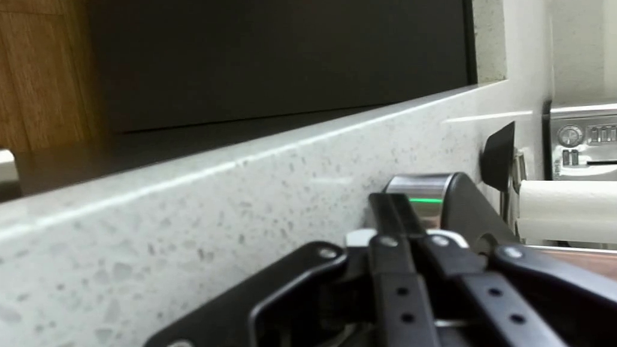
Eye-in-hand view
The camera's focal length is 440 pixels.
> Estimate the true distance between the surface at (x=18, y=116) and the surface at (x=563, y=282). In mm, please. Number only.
1028
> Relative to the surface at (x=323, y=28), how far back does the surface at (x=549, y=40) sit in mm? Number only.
315
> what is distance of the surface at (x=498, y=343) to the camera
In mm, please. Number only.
84
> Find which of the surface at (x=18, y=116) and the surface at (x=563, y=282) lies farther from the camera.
surface at (x=18, y=116)
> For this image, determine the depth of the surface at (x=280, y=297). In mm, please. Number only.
101
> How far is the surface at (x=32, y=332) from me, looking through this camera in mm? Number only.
80
